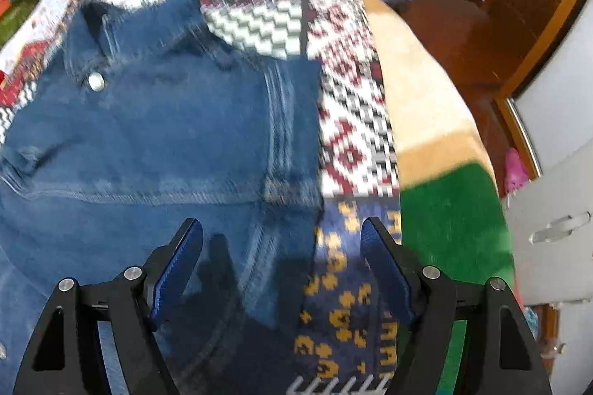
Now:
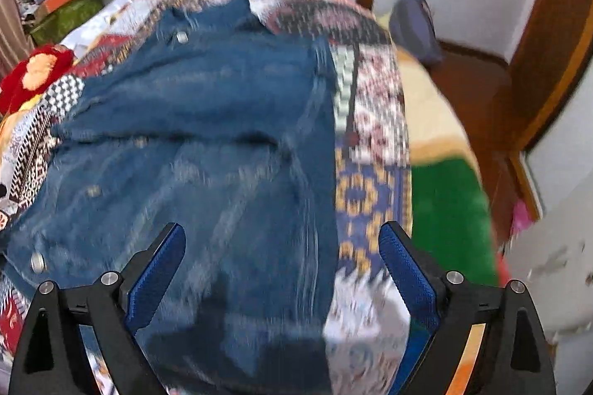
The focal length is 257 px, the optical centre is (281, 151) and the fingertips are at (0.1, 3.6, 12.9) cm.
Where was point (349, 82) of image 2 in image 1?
[295, 54]
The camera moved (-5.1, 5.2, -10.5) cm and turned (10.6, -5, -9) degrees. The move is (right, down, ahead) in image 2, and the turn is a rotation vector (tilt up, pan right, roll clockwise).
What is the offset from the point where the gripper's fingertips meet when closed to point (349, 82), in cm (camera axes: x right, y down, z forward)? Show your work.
Same point in image 1: (295, 54)
Lens distortion: small
Without the rotation = (295, 54) rotated by (-10.6, 5, 9) degrees = (327, 109)
Parallax in y = 109 − 82 = 27 px
Pixels from centre = 109 − 151 = -42 px
Depth = (focal length × move down − pixels from centre × move ahead) ÷ parallax = (257 × 5.2 − (-42) × (-10.5)) ÷ 27 = (1336.4 − 441) ÷ 27 = 895.4 ÷ 27 = 33.2 cm
Right of the camera ≈ 9.3 cm
Down from the camera ≈ -9.5 cm
Offset = (right, down, depth) − fingertips = (9.3, -9.5, 33.2) − (0.1, 3.6, 12.9) = (9.2, -13.1, 20.3) cm
Between the fingers? no
